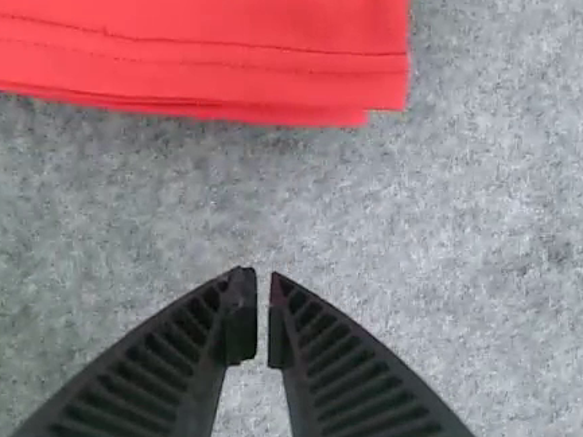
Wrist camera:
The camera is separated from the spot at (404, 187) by 242 mm.
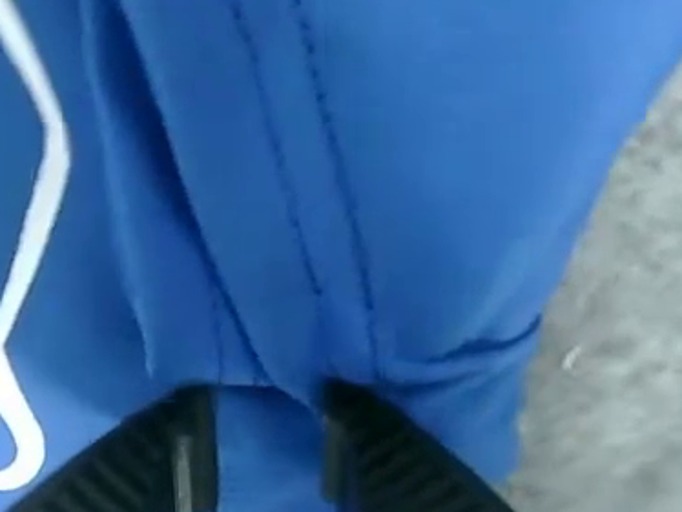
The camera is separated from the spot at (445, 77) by 107 mm.
